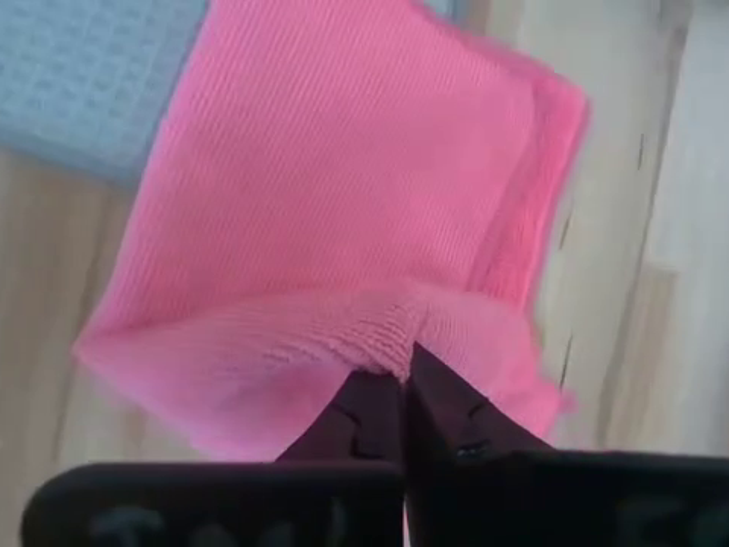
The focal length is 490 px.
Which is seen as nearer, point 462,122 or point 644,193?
point 462,122

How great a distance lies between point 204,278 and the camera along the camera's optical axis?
0.165m

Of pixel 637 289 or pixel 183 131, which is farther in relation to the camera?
pixel 637 289

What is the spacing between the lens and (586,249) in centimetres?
22.7

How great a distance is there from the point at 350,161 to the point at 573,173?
0.106 metres

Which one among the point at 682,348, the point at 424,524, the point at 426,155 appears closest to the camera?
the point at 424,524

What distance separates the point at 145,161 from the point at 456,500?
0.152 m

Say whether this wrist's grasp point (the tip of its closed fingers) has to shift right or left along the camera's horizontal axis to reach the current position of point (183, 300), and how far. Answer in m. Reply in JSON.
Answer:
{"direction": "left", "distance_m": 0.065}

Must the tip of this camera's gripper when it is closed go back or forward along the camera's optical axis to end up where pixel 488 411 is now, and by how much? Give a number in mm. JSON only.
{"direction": "back", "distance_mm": 36}

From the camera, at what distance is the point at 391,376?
0.088m

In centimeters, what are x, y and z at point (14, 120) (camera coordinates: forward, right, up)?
(15.4, -11.4, 5.0)

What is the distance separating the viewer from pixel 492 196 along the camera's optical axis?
0.667ft

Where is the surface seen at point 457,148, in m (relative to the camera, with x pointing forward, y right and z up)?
(0.196, 0.036, 0.049)

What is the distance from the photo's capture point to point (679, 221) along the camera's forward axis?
0.243 meters

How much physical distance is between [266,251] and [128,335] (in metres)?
0.053

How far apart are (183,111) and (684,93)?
22.9 cm

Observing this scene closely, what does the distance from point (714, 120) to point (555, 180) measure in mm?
102

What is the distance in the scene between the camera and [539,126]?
0.688ft

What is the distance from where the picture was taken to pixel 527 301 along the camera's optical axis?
21.5cm

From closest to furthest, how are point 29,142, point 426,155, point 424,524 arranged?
point 424,524 → point 29,142 → point 426,155

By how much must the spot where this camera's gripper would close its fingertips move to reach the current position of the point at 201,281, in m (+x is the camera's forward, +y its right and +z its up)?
(0.055, -0.060, 0.016)

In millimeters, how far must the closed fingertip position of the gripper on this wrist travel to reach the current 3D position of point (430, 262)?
90

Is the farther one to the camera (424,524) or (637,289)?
(637,289)

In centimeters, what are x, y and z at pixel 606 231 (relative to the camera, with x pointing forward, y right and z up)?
(23.0, 11.0, 1.9)

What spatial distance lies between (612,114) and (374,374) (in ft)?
0.659

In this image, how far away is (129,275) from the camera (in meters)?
0.156

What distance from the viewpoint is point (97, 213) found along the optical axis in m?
0.163
